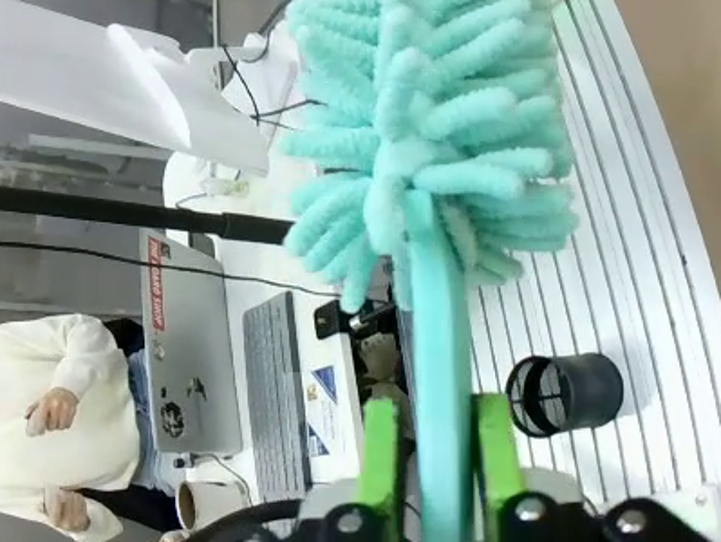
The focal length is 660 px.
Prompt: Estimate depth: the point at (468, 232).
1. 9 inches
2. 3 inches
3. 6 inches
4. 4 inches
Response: 3.

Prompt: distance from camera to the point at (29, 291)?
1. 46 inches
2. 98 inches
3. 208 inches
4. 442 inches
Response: 2.

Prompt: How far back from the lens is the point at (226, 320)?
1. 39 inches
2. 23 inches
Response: 1.

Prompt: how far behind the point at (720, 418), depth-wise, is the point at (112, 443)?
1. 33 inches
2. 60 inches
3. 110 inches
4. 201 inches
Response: 1.

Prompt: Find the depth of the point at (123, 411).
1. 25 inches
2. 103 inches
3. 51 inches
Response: 3.

